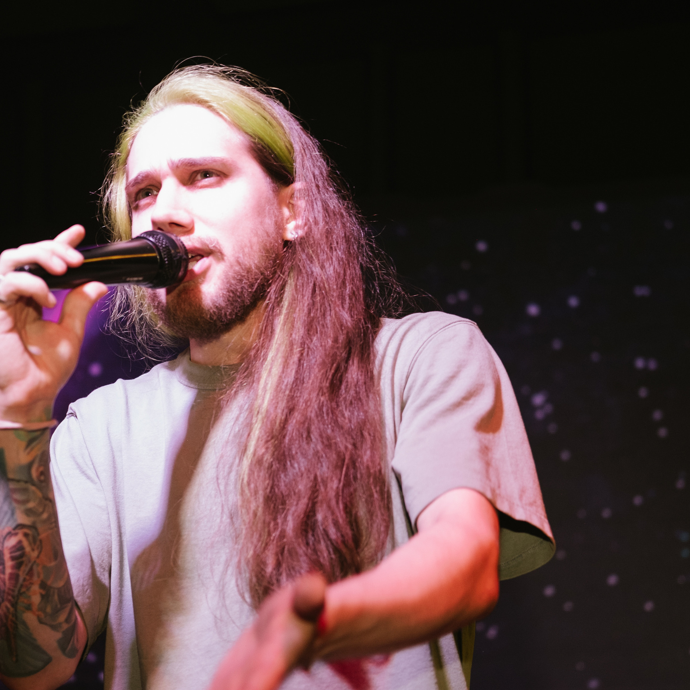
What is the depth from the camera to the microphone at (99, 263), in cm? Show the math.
Opposite edges: (18, 269), (186, 267)
Physical span across the view ≈ 14.3 cm
Span in pixels = √((186 - 18)² + (269 - 267)²) = 168 px
Focal length ≈ 1700 px
Distance = focal length · physical span / span in pixels = 1700 · 14.3 / 168 = 144.7 cm
